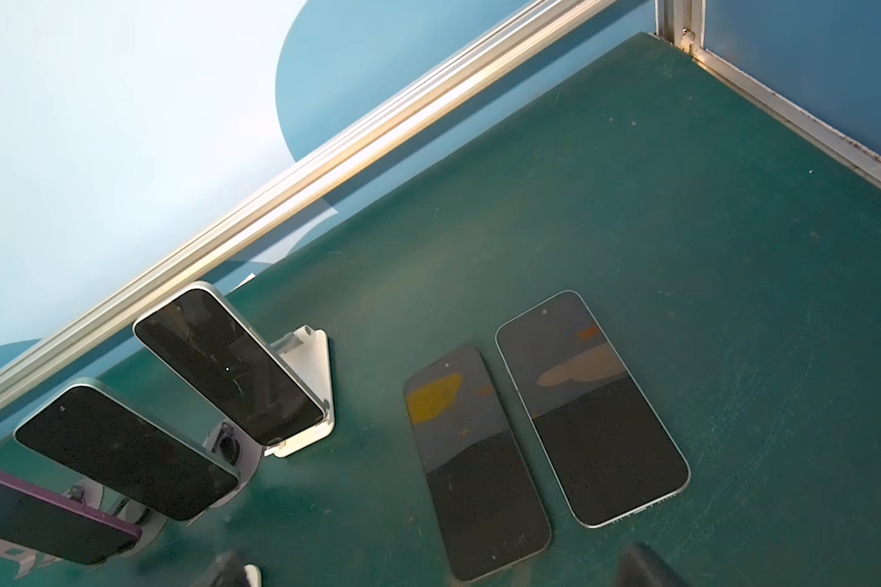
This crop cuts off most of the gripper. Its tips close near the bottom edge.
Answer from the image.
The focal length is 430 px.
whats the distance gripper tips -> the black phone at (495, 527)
7.9 in
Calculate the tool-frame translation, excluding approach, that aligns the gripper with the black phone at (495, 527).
1.9 in to the right and 5.8 in down
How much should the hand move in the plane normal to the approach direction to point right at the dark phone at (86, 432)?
9.4 in to the left and 4.5 in down
